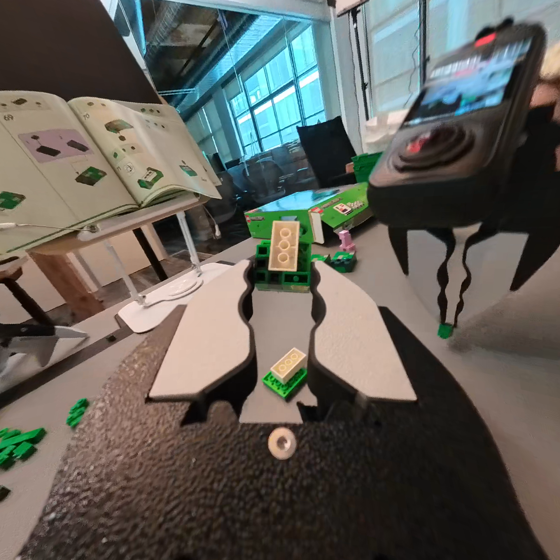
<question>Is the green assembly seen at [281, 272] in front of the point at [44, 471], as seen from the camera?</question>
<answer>yes</answer>
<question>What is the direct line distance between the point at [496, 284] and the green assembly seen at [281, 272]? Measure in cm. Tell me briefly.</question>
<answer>The distance is about 14.6 centimeters.</answer>
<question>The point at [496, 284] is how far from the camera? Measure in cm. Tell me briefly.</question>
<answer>I'd estimate 15.7 centimeters.</answer>
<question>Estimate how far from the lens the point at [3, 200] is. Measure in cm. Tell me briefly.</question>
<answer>Depth: 28.0 centimeters.</answer>
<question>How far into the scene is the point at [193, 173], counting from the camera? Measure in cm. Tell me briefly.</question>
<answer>Approximately 44.7 centimeters.</answer>
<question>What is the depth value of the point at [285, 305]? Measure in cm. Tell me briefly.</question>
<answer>Estimated at 33.4 centimeters.</answer>
